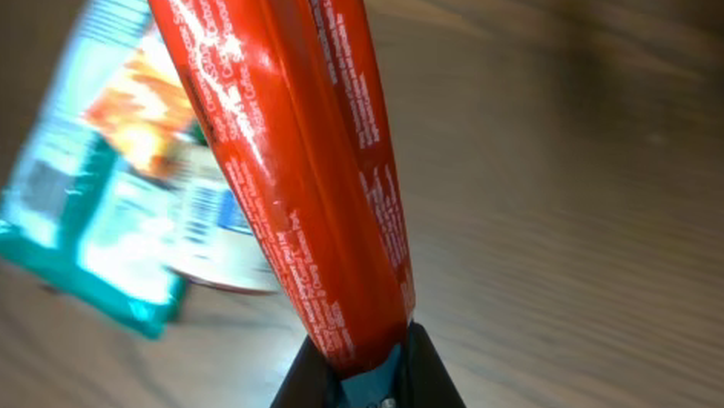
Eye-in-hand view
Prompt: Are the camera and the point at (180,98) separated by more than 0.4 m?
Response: No

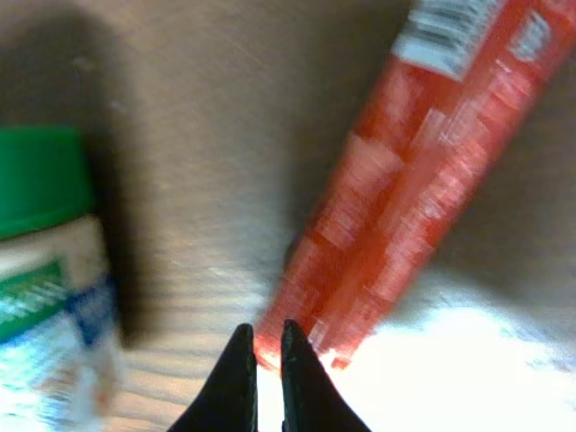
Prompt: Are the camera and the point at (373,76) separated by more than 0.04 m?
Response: Yes

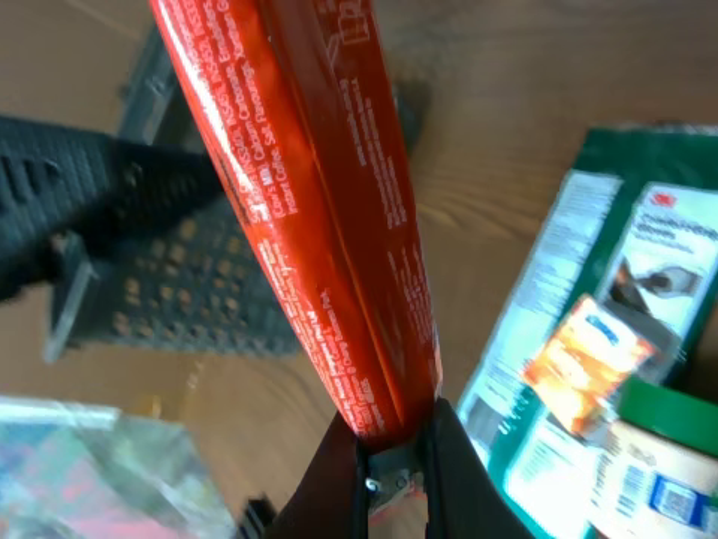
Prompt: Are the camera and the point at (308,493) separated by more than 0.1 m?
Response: No

